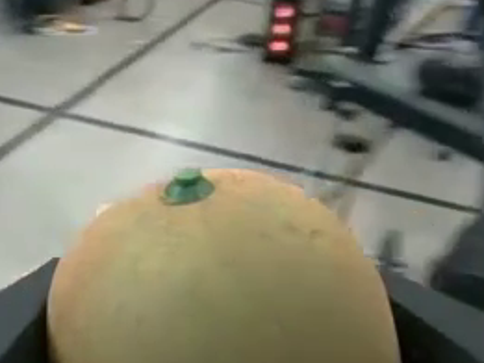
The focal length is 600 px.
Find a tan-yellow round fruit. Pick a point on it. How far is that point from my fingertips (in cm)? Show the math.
Where the fingertips would meet: at (216, 286), depth: about 11.0 cm
Tan-yellow round fruit: at (223, 345), depth: about 7.0 cm
Ahead = object depth - fingertip depth = 7.0 - 11.0 = -4.0 cm
Right of the fingertips: about -0.3 cm
Down from the fingertips: about 0.0 cm
Straight-line distance = sqrt(ahead^2 + right^2 + down^2) = sqrt((-4.0)^2 + (-0.3)^2 + 0.0^2) = 4.0 cm
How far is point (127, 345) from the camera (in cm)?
7.2
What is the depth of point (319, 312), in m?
0.073
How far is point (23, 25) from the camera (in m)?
4.202
